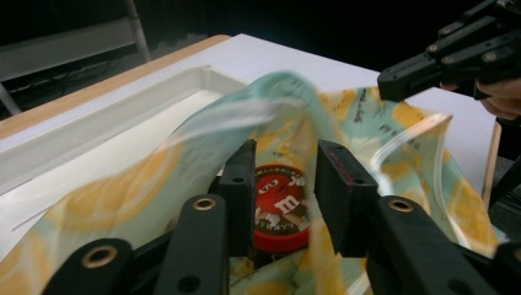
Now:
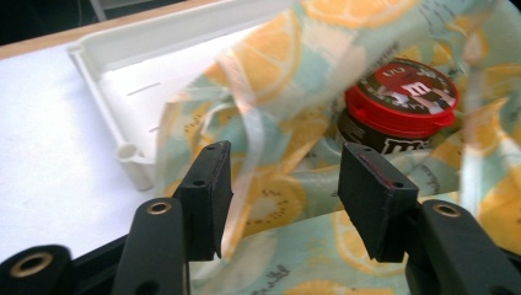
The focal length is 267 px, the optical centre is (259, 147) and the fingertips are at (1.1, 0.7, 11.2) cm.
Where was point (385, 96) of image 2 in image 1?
[259, 220]
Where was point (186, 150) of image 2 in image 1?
out of view
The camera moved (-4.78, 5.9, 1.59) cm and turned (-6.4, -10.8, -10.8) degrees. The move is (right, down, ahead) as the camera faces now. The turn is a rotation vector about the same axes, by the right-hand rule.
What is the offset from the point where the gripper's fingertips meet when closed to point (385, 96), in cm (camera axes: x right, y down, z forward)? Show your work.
Match in image 1: (259, 220)
Lens distortion: small
Without the rotation = (259, 220) rotated by (6.4, 10.8, 10.8) degrees = (298, 193)
Shift in y = 193 - 96 = 97 px
Pixels from centre = 193 - 147 = 46 px
Depth = (focal length * move down - pixels from centre * move ahead) / shift = (267 * 5.9 - 46 * 1.59) / 97 = (1575.3 - 73.14) / 97 = 1502.16 / 97 = 15.5 cm
Right of the camera = (x - centre x) * depth / focal length = (385 - 259) * 15.5 / 267 = 7.3 cm
Down from the camera = (y - centre y) * depth / focal length = (96 - 147) * 15.5 / 267 = -3.0 cm
From the fingertips = (right, down, depth) - fingertips = (7.3, -3.0, 15.5) - (1.1, 0.7, 11.2) = (6.2, -3.7, 4.3) cm
If I closed now, would that point be between the fingertips? no
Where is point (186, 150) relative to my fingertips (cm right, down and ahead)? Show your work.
Match in image 1: out of view, so can't triangulate
Depth by eye: about 13.1 cm
Right of the camera = (x - centre x) * depth / focal length = (186 - 259) * 13.1 / 267 = -3.6 cm
Down from the camera = (y - centre y) * depth / focal length = (150 - 147) * 13.1 / 267 = 0.1 cm
From the fingertips = (right, down, depth) - fingertips = (-3.6, 0.1, 13.1) - (1.1, 0.7, 11.2) = (-4.7, -0.6, 1.9) cm
If I closed now, would that point be between the fingertips? no
